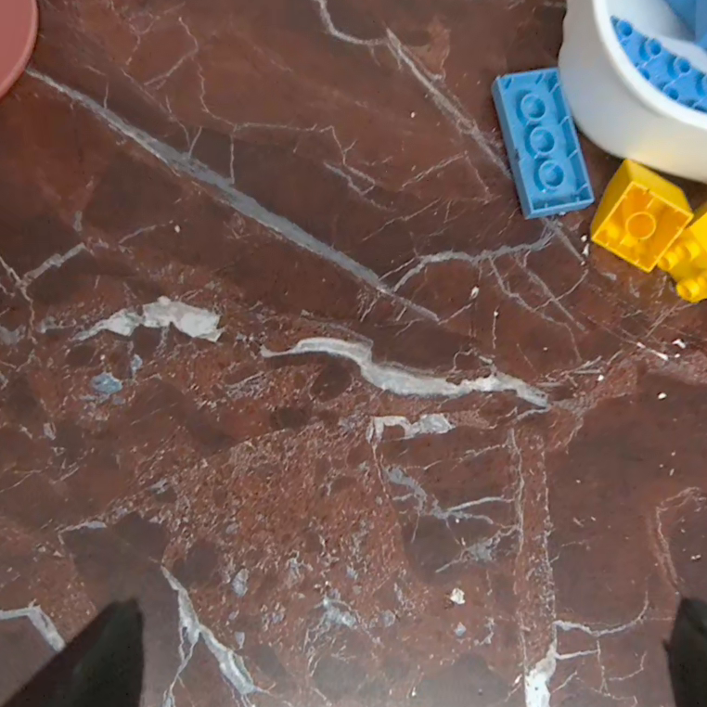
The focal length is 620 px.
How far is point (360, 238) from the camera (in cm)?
27.8
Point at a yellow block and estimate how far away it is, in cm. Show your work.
Pixel: (640, 219)
Endpoints: (603, 194), (675, 237)
Span in pixels = √((675 - 603)² + (237 - 194)²) = 84 px
Physical span ≈ 3.7 cm
Distance from the camera = focal length × physical span / span in pixels = 620 × 3.7 / 84 = 27.3 cm
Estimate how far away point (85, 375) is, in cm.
24.7
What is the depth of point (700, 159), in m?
0.279
